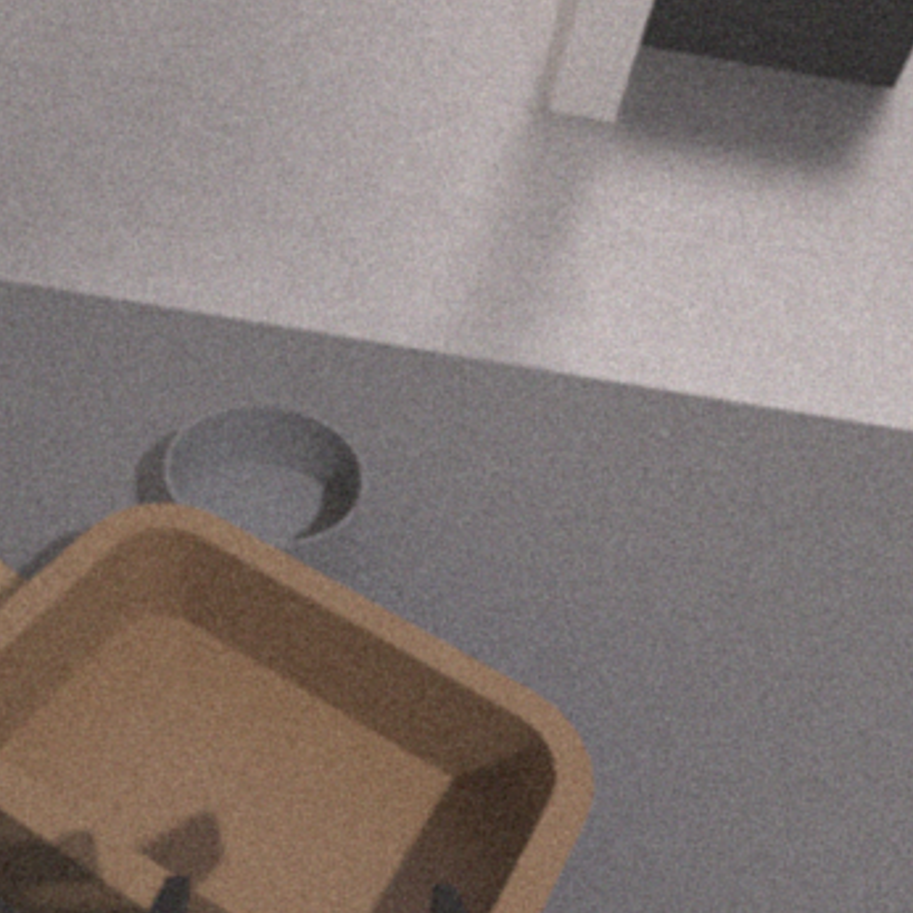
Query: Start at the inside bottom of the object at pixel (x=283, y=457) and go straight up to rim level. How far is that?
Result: 2.1 cm
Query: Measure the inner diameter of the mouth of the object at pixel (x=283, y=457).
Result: 5.1 cm
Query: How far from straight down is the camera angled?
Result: 48°
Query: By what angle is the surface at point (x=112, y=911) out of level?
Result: 90°
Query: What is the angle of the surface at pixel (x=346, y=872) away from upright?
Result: 90°
